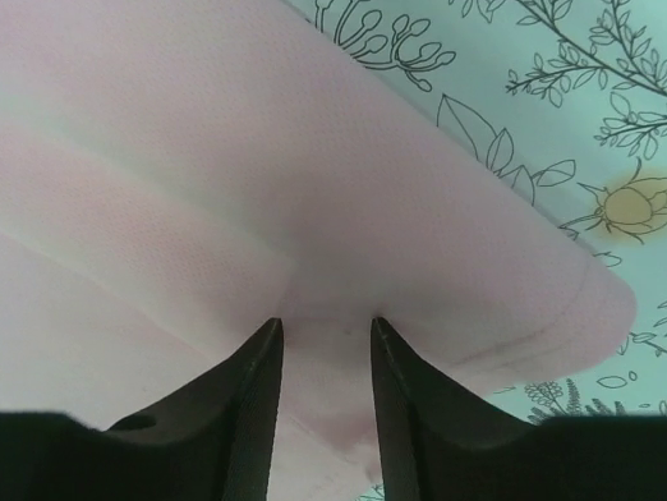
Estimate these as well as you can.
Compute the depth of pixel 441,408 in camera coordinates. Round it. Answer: Around 8 cm.
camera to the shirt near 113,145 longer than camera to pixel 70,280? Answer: nope
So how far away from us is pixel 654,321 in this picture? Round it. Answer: Looks like 15 cm.
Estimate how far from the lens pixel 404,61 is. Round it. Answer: It's roughly 12 cm from the lens.
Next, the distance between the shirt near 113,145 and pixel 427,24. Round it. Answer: ~9 cm
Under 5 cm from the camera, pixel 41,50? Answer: nope
